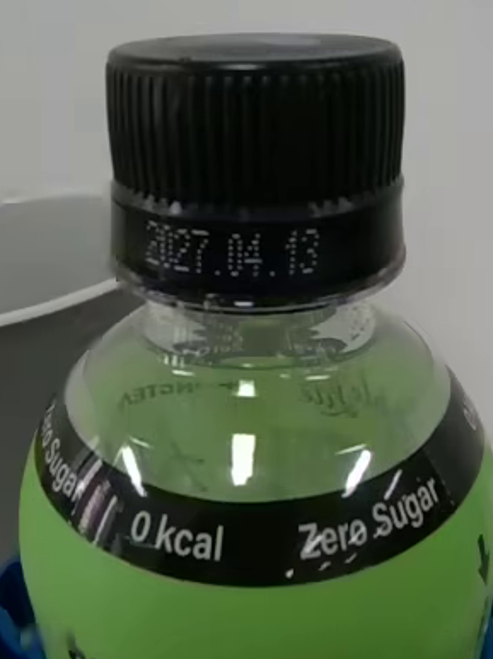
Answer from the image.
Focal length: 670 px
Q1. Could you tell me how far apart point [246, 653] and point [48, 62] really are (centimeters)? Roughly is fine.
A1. About 41 cm apart.

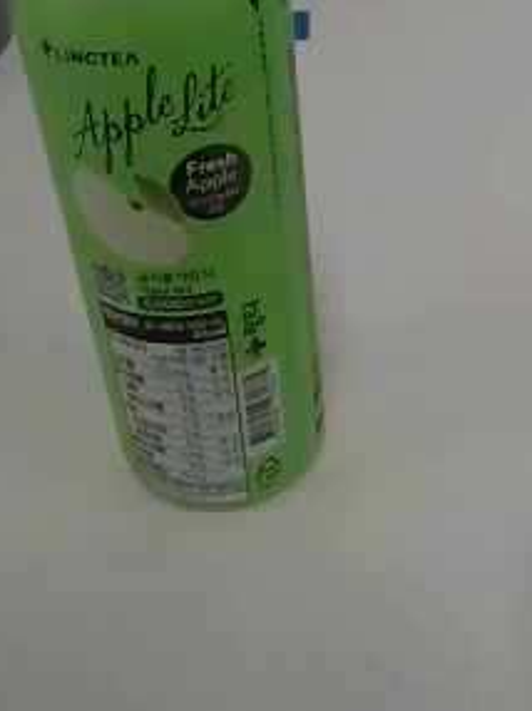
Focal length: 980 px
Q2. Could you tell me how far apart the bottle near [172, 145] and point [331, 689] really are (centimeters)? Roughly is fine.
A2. About 14 cm apart.

